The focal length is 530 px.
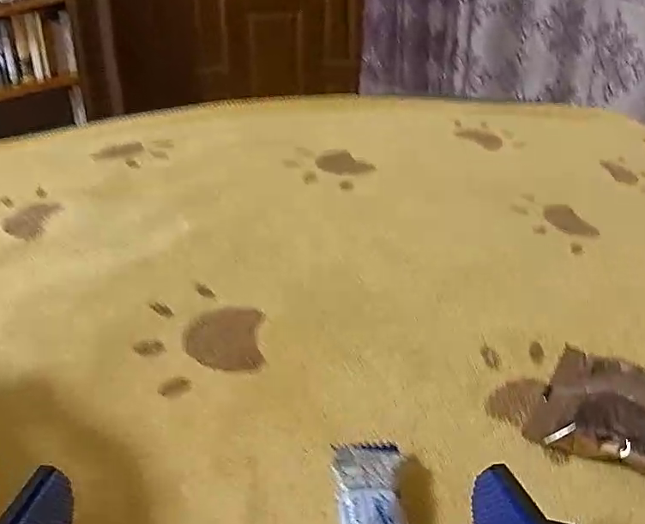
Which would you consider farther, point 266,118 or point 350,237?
point 266,118

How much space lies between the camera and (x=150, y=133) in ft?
1.408

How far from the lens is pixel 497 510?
0.317ft

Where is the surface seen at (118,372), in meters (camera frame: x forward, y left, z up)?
(0.212, 0.088, -0.047)

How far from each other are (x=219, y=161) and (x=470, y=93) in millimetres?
936

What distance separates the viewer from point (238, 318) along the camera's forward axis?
0.804 ft

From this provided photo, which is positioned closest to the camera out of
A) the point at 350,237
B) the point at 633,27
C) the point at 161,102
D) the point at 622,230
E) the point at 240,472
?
the point at 240,472

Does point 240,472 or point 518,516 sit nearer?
point 518,516

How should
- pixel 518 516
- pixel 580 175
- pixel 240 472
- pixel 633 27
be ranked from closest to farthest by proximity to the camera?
pixel 518 516
pixel 240 472
pixel 580 175
pixel 633 27

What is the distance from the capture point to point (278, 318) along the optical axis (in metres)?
0.247

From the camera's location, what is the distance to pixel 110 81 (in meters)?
1.547

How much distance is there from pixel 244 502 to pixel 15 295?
0.172m

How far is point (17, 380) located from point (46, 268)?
0.085 metres

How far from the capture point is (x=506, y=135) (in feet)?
1.521

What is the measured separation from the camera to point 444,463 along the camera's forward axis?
185mm

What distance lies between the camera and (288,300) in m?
0.258

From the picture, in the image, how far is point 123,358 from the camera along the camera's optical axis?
0.219m

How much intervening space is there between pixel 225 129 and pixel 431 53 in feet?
3.483

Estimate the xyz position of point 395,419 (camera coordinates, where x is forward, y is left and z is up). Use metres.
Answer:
(0.201, -0.030, -0.062)

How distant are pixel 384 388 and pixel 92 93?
5.079ft

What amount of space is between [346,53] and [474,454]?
168.8 cm

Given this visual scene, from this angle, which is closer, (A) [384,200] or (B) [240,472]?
(B) [240,472]

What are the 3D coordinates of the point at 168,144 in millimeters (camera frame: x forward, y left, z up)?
(410, 122, 97)
